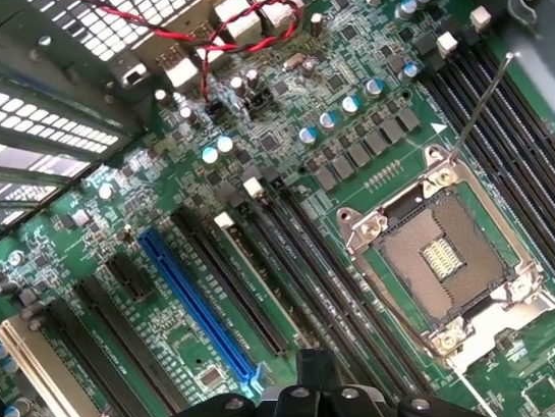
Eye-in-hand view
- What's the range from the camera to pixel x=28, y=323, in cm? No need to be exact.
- About 20 centimetres.
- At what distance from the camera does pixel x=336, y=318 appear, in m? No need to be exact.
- About 0.21 metres.
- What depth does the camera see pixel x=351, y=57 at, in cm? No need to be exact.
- About 21 centimetres.
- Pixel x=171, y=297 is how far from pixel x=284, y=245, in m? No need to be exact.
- About 0.07 metres.
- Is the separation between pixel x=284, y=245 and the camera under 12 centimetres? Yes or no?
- No.
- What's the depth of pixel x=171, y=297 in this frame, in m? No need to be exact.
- About 0.21 metres.
